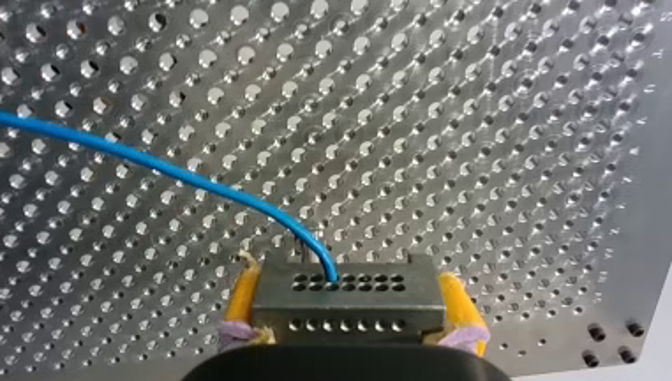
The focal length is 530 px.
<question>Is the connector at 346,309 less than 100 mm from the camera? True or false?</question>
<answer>False.</answer>
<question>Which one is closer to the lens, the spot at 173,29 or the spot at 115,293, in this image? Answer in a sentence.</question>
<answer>Looking at the spot at 173,29 and the spot at 115,293, what sits nearer the lens is the spot at 173,29.</answer>
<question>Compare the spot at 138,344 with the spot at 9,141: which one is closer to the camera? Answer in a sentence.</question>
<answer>Between the spot at 138,344 and the spot at 9,141, the lens is nearest to the spot at 9,141.</answer>
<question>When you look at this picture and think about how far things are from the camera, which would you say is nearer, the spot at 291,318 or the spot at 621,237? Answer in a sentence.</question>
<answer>Between the spot at 291,318 and the spot at 621,237, the lens is nearest to the spot at 291,318.</answer>
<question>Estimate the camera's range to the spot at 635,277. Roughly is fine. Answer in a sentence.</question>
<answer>The estimated depth of the spot at 635,277 from the camera is 376 mm.</answer>
